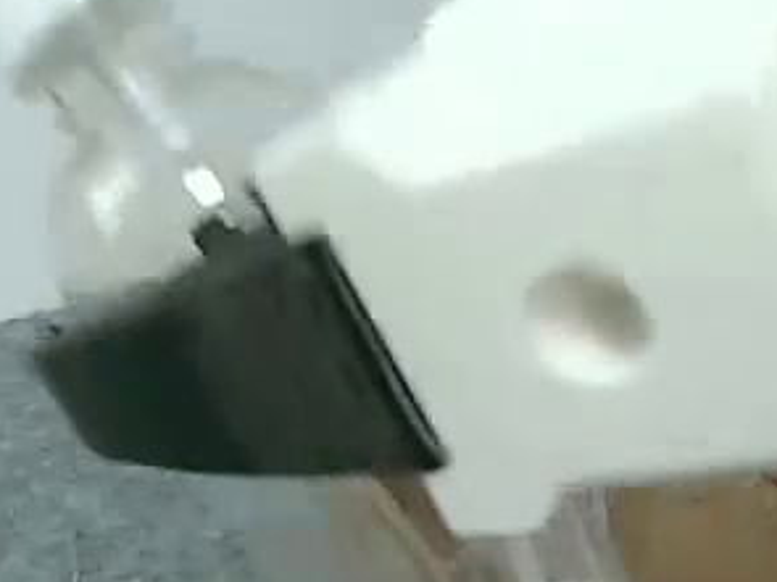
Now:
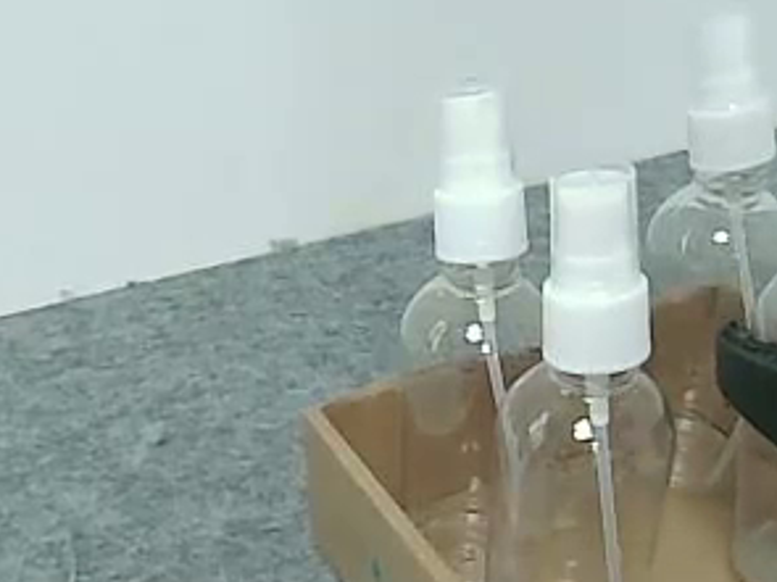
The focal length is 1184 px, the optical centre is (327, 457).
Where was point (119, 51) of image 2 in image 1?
hidden
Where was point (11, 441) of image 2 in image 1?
[16, 443]
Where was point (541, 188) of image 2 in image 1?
hidden
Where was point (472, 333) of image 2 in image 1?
hidden
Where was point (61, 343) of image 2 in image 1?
hidden
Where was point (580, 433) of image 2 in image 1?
hidden
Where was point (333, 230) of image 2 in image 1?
hidden
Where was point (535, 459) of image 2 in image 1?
hidden
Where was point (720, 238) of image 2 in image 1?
hidden
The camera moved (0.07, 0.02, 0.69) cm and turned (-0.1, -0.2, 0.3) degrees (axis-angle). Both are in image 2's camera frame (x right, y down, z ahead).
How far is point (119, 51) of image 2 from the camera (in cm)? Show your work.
Same point in image 1: hidden, so can't triangulate
Depth by eye ≈ 42.8 cm
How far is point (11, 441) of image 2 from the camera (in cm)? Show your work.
Same point in image 1: (16, 443)
Lens distortion: small
Corrected for the turn = (16, 443) rotated by (0.1, 0.2, -0.3) degrees = (20, 443)
Shift in x = 20 − 11 = 9 px, too small to triangulate
Depth by eye ≈ 37.6 cm
